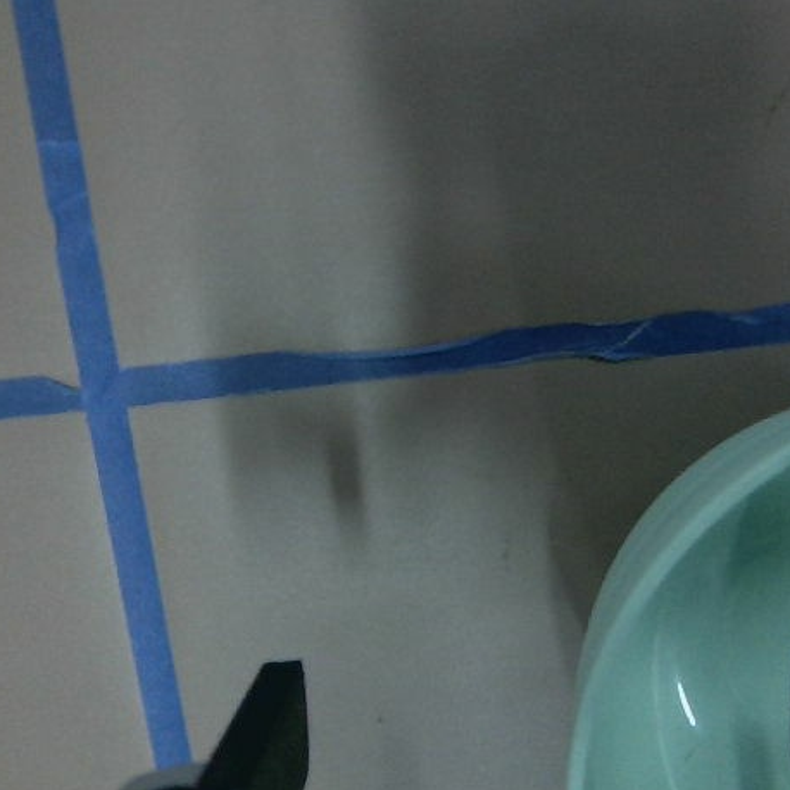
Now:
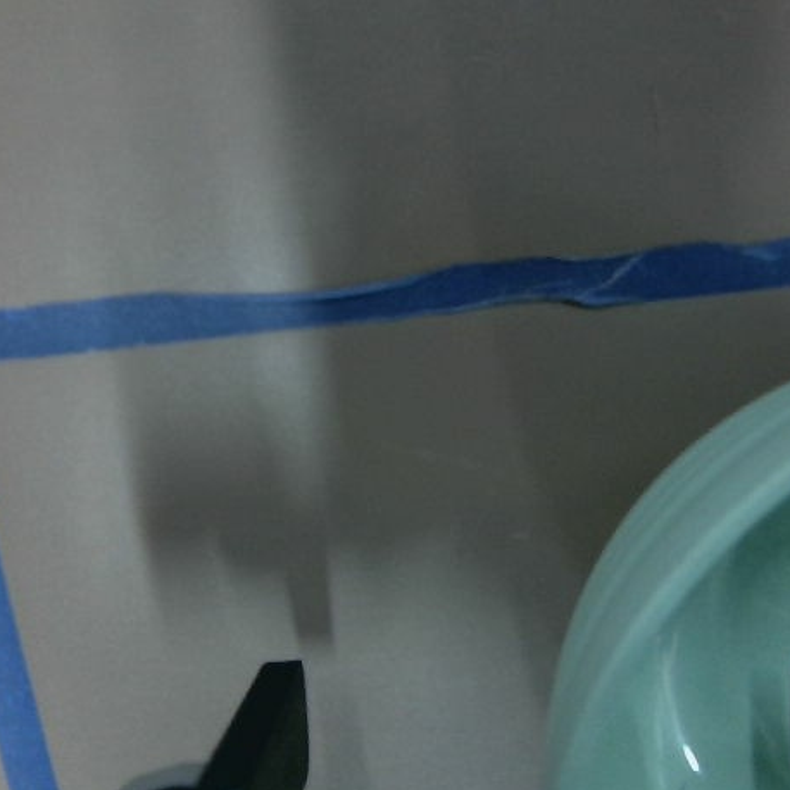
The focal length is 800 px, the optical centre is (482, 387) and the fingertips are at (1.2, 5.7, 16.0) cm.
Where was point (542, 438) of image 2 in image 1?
[571, 463]
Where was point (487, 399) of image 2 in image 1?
[528, 432]
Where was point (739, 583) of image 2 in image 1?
[731, 583]
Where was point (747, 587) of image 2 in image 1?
[734, 584]
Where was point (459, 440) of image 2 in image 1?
[506, 465]
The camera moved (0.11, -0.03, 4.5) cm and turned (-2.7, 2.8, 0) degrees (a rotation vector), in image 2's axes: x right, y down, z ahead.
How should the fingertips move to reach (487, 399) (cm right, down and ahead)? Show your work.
Same point in image 1: (528, 432)
Lens distortion: small
With the camera's turn undone = (528, 432) rotated by (2.7, -2.8, 0) degrees = (489, 394)
Shift in y = 394 − 399 = -5 px, too small to triangulate
Depth by eye ≈ 16.1 cm
Right of the camera = (x − centre x) × depth ÷ focal length = (487 − 482) × 16.1 ÷ 800 = 0.1 cm
Down from the camera = (y − centre y) × depth ÷ focal length = (399 − 387) × 16.1 ÷ 800 = 0.2 cm
Offset = (right, down, depth) − fingertips = (0.1, 0.2, 16.1) − (1.2, 5.7, 16.0) = (-1.1, -5.5, 0.1) cm
Between the fingers? no
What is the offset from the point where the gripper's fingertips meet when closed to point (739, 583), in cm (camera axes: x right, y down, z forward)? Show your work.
Same point in image 1: (731, 583)
Lens distortion: small
With the camera's turn undone = (731, 583) rotated by (2.7, -2.8, 0) degrees = (686, 541)
Shift in x = 686 − 739 = -53 px
Pixels from centre = 686 − 482 = 204 px
Depth = (focal length × move right − pixels from centre × move ahead) ÷ shift = (800 × 0.11 − 204 × 4.5) ÷ (-53) = (88 − 918) ÷ (-53) = -830 ÷ (-53) = 15.7 cm
Right of the camera = (x − centre x) × depth ÷ focal length = (739 − 482) × 15.7 ÷ 800 = 5.0 cm
Down from the camera = (y − centre y) × depth ÷ focal length = (583 − 387) × 15.7 ÷ 800 = 3.8 cm
Offset = (right, down, depth) − fingertips = (5.0, 3.8, 15.7) − (1.2, 5.7, 16.0) = (3.8, -1.9, -0.3) cm
Between the fingers? no
